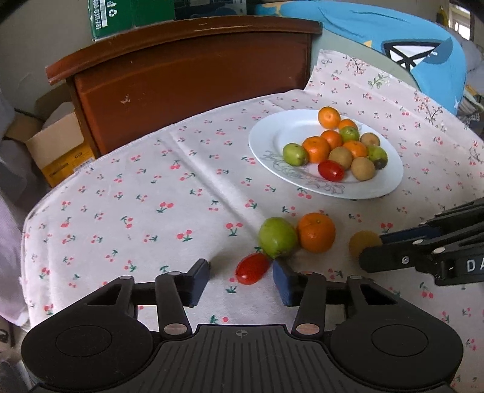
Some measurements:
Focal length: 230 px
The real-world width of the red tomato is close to 2.0 cm.
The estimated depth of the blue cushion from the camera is 25.4 cm.
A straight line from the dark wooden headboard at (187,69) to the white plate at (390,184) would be 31.8 cm long.
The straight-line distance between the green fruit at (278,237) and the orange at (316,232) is 3.1 cm.
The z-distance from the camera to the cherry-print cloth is 23.0 cm.
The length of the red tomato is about 2.9 cm.
